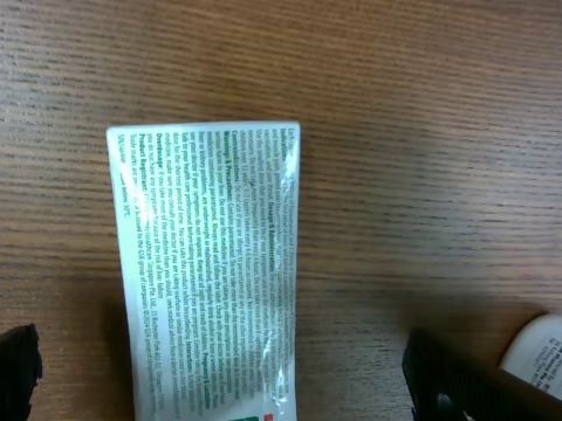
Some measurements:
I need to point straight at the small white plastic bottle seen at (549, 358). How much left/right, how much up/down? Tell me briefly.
Slide 12 centimetres right and 4 centimetres down.
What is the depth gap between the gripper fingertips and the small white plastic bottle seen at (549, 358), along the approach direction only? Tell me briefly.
About 3 centimetres.
